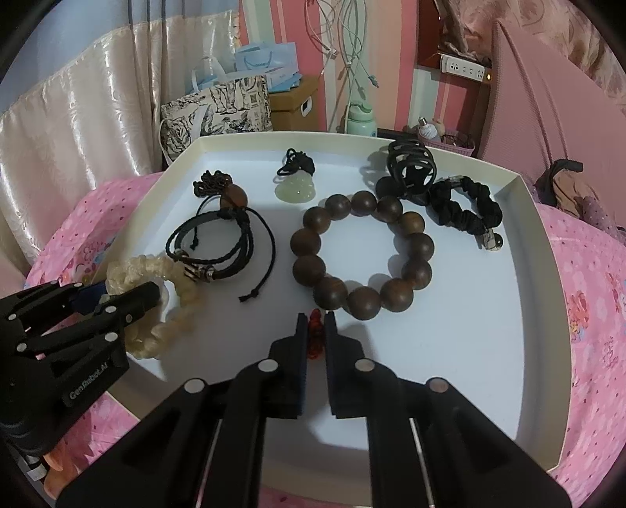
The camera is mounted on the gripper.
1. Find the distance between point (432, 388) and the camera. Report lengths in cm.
about 6.0 centimetres
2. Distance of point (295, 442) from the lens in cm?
about 9.8 centimetres
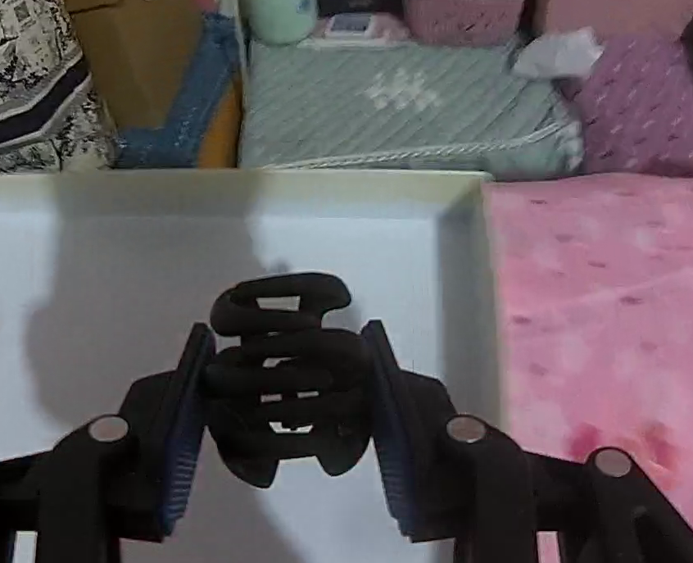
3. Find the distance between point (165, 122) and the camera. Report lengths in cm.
about 68.0 centimetres
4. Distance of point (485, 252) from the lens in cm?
about 18.6 centimetres
